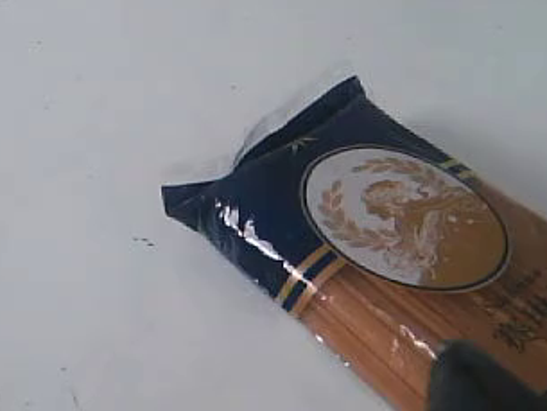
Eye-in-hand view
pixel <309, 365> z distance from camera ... 28.3 centimetres
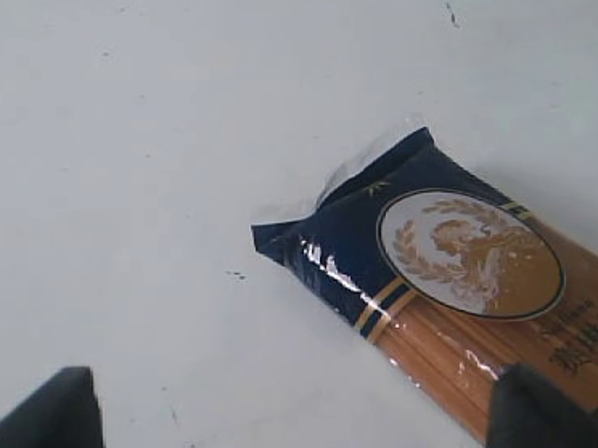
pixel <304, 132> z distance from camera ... 39.4 centimetres
